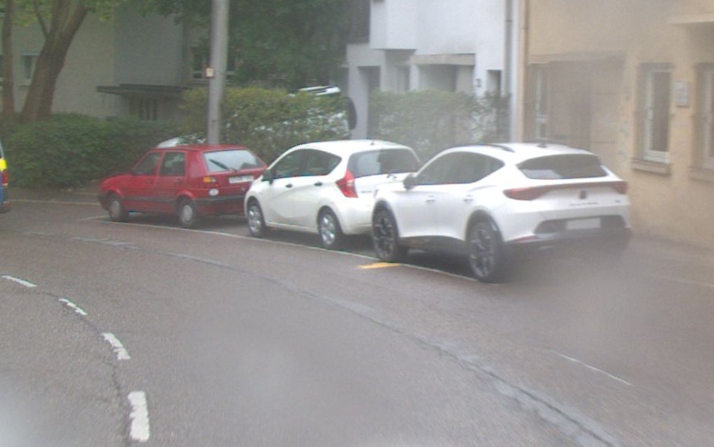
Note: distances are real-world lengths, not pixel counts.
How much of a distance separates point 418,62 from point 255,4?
43.8 feet

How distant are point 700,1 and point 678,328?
611 cm

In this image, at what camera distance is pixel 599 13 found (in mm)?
18777

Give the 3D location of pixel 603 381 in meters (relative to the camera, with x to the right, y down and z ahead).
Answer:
(1.65, 1.02, 8.09)

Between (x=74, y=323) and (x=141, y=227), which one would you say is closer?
(x=74, y=323)

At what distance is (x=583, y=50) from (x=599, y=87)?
156 cm

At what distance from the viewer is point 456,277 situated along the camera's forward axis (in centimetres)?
1448

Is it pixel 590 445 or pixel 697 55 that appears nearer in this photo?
pixel 590 445

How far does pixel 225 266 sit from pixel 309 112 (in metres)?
8.45

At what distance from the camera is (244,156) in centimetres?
2255

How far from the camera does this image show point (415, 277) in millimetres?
14557

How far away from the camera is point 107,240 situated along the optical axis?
21.1 m

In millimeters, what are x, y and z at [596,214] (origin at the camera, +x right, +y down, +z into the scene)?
(2692, -92, 13529)

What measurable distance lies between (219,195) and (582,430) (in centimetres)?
1580

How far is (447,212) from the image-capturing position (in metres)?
14.8

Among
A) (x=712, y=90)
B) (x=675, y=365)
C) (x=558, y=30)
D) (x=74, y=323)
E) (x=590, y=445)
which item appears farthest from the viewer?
(x=558, y=30)

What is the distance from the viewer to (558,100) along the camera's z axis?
64.7 feet

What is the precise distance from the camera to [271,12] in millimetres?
36612

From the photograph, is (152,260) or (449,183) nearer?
(449,183)

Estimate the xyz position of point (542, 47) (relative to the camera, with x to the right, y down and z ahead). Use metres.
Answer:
(3.23, -2.92, 21.03)

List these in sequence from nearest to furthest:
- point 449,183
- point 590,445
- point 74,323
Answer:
point 590,445 → point 74,323 → point 449,183

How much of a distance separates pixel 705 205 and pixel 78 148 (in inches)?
800

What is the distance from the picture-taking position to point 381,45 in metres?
28.4
